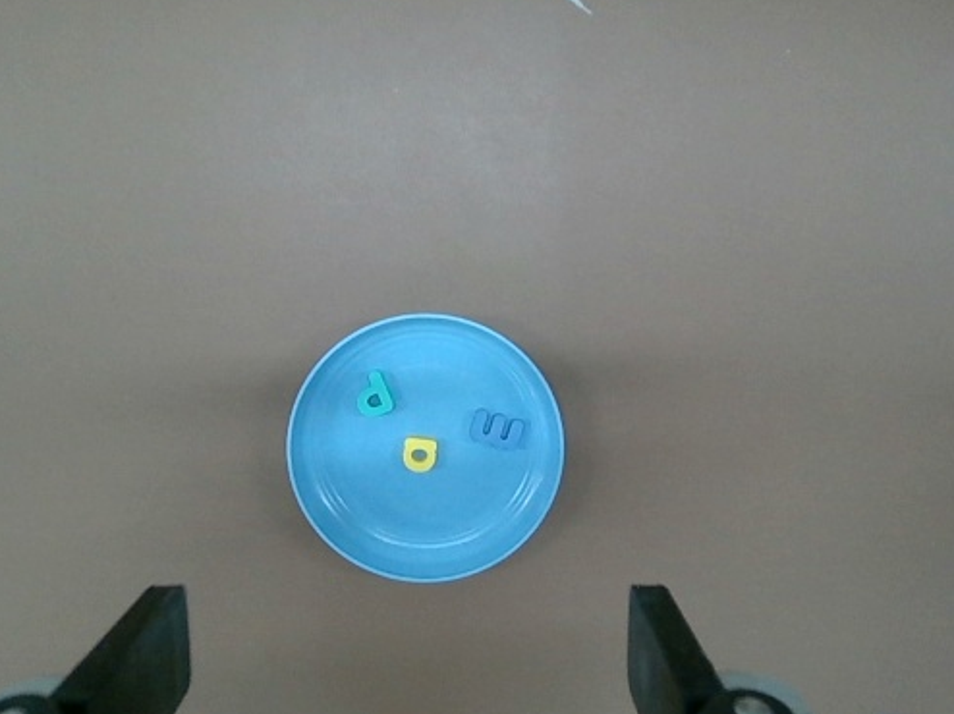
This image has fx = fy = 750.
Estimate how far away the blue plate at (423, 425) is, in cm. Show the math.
True span: about 19.6 cm
Opposite edges: (288, 448), (562, 448)
Span in pixels = 562 - 288 = 274 px
Distance from the camera = focal length * true span / span in pixels = 750 * 19.6 / 274 = 53.6 cm
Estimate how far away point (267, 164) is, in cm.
53.5
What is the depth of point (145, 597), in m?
0.143
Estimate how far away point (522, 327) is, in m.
0.551
